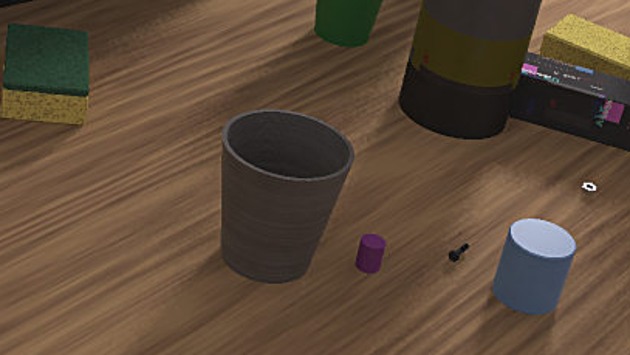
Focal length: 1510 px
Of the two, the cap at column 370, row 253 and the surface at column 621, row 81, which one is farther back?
the surface at column 621, row 81
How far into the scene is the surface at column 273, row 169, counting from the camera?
Around 0.984 m.
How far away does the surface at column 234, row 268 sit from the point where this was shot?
0.959 m.
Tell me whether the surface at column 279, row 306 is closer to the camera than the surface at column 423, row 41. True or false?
true
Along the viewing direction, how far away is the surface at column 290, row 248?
0.939 m, roughly.
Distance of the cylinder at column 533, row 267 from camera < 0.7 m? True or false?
false
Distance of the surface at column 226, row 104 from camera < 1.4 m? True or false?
true
